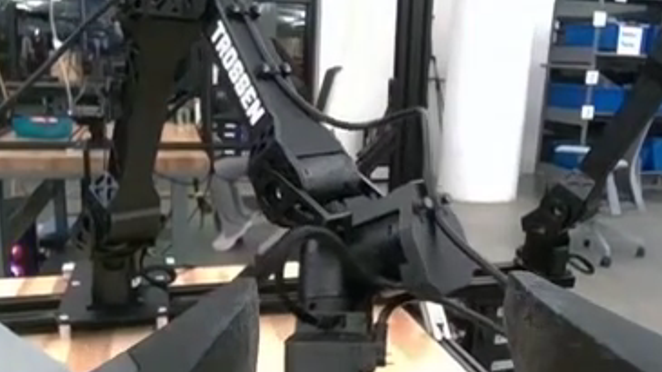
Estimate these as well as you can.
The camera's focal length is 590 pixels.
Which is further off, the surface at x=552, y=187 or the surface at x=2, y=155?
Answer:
The surface at x=2, y=155 is the farther one.
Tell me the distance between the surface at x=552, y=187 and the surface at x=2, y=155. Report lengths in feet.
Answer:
Roughly 5.4 feet.
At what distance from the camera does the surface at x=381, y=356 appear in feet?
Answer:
Around 1.2 feet.
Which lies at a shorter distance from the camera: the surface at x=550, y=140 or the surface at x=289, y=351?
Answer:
That's the surface at x=289, y=351.
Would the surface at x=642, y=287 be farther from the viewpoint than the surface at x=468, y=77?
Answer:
no
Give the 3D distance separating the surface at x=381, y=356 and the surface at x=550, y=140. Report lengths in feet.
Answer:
About 17.3 feet, straight-line.
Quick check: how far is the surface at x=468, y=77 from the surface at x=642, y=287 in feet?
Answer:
That's roughly 7.2 feet.
